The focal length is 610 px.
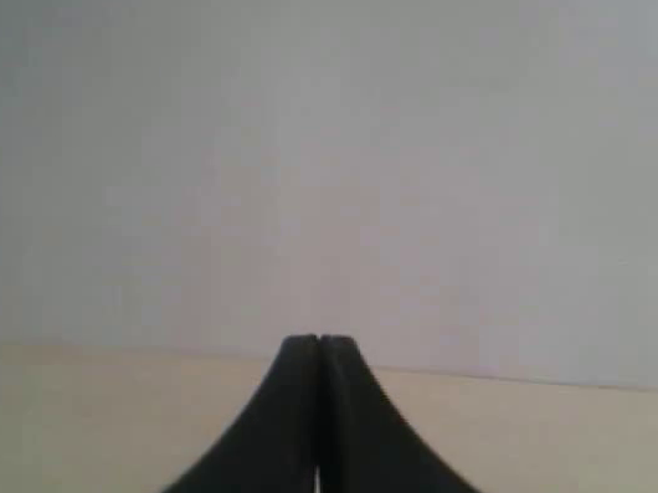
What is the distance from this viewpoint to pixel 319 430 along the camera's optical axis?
0.104m

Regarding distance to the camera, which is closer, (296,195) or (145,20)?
(145,20)

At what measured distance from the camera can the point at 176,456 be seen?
57.0 centimetres

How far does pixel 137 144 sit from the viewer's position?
634 millimetres

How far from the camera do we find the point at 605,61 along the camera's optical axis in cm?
63.1

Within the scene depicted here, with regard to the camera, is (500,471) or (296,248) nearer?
(500,471)

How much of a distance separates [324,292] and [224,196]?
162 mm

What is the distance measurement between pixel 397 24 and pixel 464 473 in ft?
1.447

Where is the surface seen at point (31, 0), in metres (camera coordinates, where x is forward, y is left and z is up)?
(0.575, 0.284, 0.235)

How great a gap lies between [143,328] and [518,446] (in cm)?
42.9

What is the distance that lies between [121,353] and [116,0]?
1.289ft

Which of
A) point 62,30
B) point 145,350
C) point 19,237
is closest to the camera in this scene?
point 62,30

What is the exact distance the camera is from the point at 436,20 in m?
0.606

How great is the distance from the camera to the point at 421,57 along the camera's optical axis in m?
0.618

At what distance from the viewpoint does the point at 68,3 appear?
1.896 feet

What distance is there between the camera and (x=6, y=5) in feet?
1.889

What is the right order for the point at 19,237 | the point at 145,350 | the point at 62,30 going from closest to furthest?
the point at 62,30, the point at 19,237, the point at 145,350

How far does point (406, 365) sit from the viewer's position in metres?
0.756

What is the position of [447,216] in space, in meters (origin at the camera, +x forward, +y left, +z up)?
(0.687, -0.133, 0.034)

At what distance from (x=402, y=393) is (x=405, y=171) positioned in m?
0.255

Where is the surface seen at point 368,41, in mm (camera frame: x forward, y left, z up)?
(609, -39, 206)

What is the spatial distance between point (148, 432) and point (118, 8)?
1.346 ft
